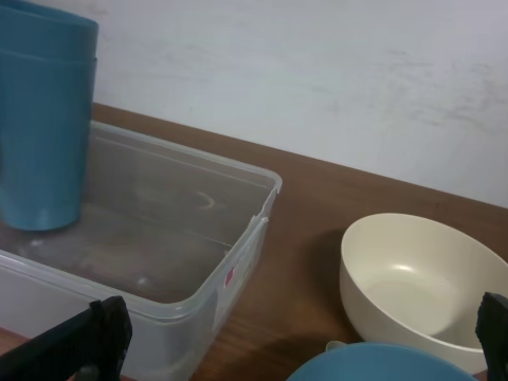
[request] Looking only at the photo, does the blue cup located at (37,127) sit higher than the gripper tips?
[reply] Yes.
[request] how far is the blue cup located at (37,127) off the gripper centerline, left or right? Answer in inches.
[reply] The side-to-side move that centers the gripper on the blue cup located at (37,127) is 8 inches left.
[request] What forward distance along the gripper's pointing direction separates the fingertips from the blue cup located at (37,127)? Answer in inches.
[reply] The gripper's remaining advance to be level with the blue cup located at (37,127) is 8 inches.
